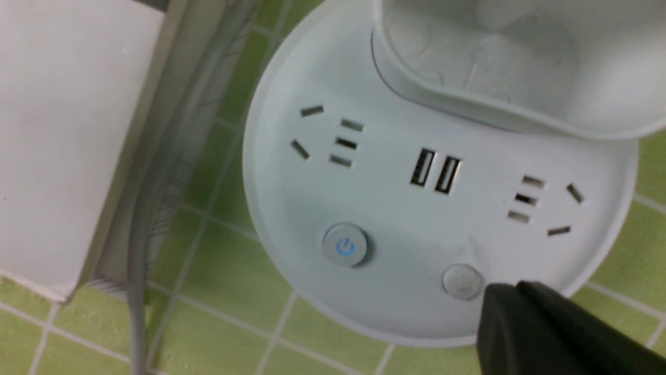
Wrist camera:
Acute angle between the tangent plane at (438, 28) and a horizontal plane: 6 degrees
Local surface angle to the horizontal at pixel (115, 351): 0 degrees
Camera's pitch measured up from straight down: 11 degrees
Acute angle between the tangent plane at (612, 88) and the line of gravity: 6 degrees
